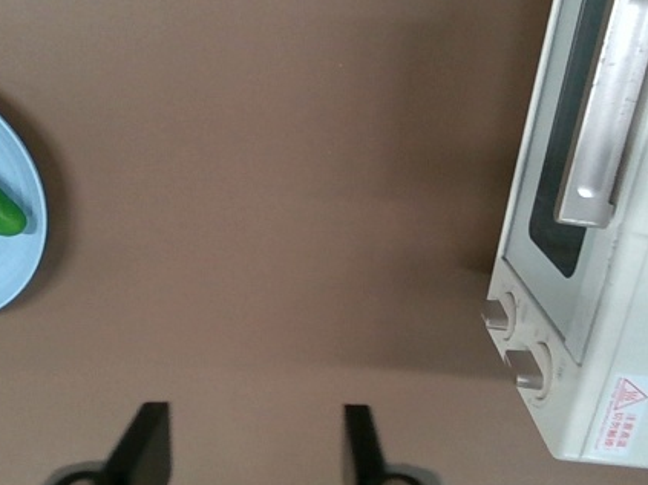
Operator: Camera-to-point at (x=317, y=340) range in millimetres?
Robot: 564
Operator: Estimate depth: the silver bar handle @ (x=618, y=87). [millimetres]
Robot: 294
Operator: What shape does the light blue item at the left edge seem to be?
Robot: It looks round, though only part of it is in view.
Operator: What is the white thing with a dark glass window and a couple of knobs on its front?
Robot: A toaster oven
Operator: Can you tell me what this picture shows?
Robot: A brown surface seen from above, with a white toaster oven on the right, part of a blue plate holding something green on the left, and two black gripper fingers at the bottom.
